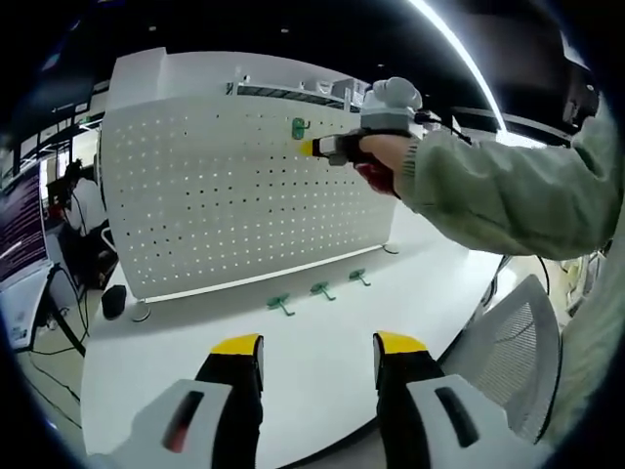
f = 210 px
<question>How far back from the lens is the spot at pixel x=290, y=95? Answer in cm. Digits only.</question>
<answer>218.2</answer>
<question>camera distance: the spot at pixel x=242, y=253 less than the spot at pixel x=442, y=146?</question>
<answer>No</answer>
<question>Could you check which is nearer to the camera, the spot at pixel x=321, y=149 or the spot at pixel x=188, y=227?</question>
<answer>spot at pixel x=321, y=149</answer>
